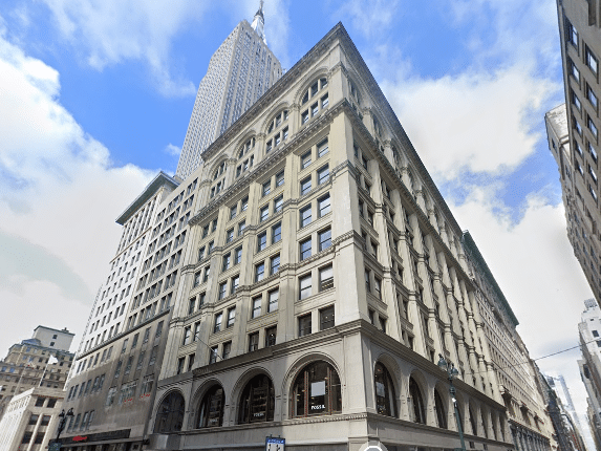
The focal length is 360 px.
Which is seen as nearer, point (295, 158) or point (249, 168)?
point (295, 158)

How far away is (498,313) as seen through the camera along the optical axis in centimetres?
7903

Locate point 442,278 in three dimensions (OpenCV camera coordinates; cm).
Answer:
(1704, 637, 4350)

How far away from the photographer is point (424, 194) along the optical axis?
50.9 m

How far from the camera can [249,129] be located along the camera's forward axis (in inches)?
1818

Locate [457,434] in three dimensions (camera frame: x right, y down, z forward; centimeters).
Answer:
(1282, 1707, 2950)

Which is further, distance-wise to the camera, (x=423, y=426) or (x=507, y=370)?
(x=507, y=370)

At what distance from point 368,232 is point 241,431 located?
1746 centimetres

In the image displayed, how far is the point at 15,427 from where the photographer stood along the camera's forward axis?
75929mm

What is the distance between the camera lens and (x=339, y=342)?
22.3 m

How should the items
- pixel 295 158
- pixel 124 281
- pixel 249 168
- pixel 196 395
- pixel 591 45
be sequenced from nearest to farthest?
pixel 591 45 → pixel 196 395 → pixel 295 158 → pixel 249 168 → pixel 124 281

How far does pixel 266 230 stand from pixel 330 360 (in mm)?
15147

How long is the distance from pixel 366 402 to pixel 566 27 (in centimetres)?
3234

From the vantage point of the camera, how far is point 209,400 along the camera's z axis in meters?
29.8

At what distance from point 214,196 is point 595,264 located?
5956cm

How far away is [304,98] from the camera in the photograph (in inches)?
1608

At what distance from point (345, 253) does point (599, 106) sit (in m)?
22.6

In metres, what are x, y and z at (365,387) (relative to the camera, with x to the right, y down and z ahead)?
(3.63, 9.07, 20.07)

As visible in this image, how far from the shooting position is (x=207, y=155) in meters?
52.6

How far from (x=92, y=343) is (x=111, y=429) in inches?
863

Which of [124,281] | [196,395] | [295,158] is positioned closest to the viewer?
[196,395]

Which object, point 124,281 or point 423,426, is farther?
point 124,281

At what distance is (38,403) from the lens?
78.2 metres
